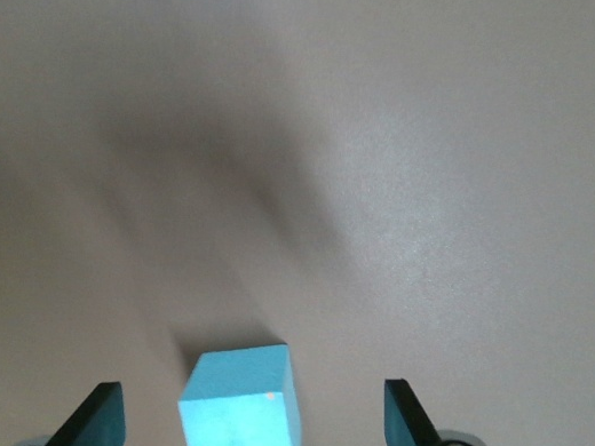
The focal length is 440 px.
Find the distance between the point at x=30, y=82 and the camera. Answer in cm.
26.4 cm
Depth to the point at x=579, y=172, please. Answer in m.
0.268 m
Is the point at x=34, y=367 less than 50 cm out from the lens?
yep
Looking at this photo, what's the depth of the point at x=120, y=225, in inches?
11.0 in
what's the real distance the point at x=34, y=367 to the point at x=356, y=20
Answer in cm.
30.9 cm
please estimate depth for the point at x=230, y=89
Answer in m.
0.263 m
